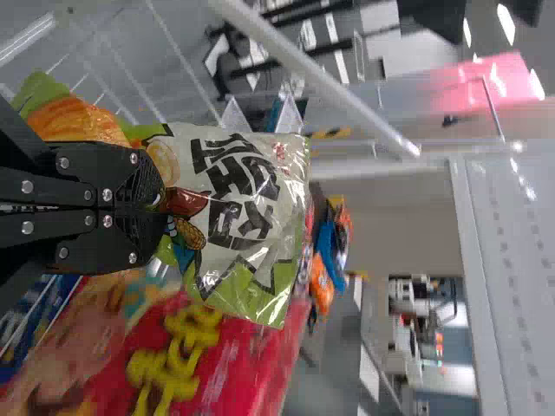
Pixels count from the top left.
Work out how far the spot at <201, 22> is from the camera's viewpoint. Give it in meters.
roughly 2.196 meters
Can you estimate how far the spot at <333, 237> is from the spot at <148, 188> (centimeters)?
roughly 145.3 centimeters
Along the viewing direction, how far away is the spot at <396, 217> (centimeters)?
roughly 189.2 centimeters
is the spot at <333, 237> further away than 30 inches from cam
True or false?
true
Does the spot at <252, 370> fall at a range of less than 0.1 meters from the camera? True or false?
false
